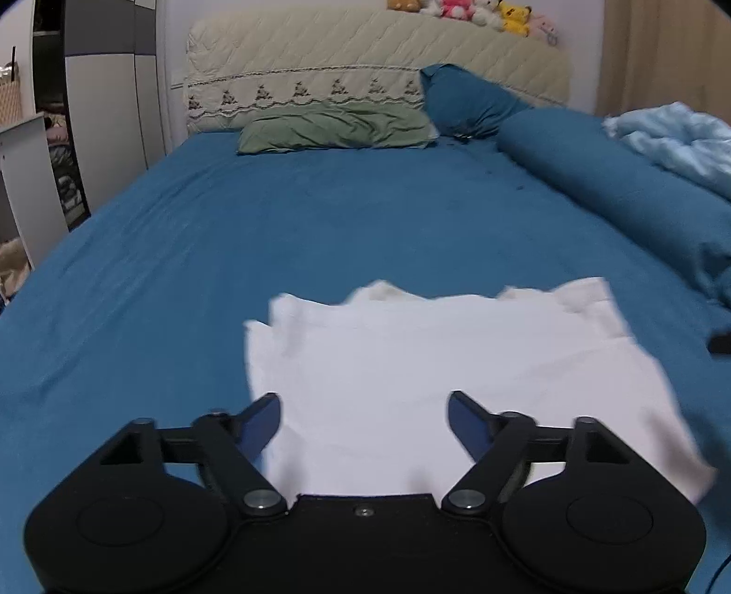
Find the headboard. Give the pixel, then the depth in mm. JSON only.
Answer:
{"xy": [368, 57], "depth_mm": 1166}

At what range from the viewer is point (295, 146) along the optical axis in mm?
955

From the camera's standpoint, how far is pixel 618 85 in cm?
86.6

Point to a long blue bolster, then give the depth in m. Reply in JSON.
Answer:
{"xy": [625, 197], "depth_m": 0.549}

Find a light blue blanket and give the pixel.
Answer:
(681, 141)

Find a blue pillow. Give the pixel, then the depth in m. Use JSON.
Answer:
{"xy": [466, 106], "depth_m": 1.173}

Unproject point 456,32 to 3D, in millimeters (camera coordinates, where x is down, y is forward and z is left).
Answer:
(-1150, 1140, -388)

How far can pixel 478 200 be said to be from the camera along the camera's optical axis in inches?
26.45

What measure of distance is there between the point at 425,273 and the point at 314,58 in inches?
47.46

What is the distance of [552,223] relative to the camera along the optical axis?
1.977 ft

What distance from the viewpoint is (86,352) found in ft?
0.938

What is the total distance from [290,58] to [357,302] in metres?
1.273

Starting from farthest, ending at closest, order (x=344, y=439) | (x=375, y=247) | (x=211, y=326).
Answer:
(x=375, y=247)
(x=211, y=326)
(x=344, y=439)

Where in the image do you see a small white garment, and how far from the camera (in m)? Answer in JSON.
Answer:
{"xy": [438, 360], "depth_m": 0.306}

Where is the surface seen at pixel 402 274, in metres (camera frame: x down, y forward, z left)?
(-0.028, 0.428, -0.046)

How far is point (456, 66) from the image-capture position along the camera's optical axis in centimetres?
118.2

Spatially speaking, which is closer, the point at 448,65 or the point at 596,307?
the point at 596,307

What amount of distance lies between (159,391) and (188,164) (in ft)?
2.600

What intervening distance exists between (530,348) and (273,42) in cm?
143.2

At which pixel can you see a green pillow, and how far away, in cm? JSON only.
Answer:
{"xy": [336, 129], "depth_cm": 97.7}

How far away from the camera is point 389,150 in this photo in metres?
0.972

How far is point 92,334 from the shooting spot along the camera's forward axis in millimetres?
308

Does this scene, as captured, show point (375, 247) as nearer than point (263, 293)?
No
